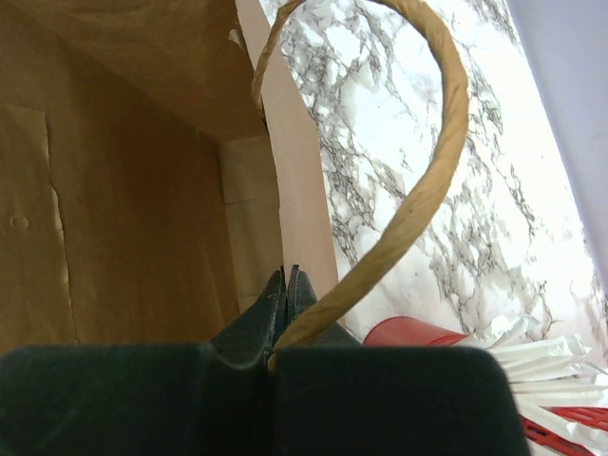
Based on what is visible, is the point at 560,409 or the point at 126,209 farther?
the point at 560,409

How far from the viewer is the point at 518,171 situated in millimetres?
504

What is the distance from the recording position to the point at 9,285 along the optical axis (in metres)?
0.159

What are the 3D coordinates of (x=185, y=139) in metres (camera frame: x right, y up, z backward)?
(-0.109, 0.082, -0.335)

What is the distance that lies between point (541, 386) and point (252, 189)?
0.319 meters

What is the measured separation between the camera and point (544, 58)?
0.505 meters

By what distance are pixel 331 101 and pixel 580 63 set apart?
0.315 metres

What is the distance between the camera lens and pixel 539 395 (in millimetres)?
297

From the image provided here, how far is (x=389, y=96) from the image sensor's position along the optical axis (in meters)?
0.489

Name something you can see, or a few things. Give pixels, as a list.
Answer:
- twine handle (422, 191)

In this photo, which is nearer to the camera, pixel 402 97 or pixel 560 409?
pixel 560 409

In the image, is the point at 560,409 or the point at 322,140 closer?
the point at 560,409

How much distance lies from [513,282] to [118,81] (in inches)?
19.43

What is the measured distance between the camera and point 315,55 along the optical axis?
1.578 ft

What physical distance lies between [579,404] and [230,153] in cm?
38.3

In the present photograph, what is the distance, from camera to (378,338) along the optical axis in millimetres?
420

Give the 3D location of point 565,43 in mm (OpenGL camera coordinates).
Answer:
(332, 239, -472)

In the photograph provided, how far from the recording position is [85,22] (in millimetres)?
191
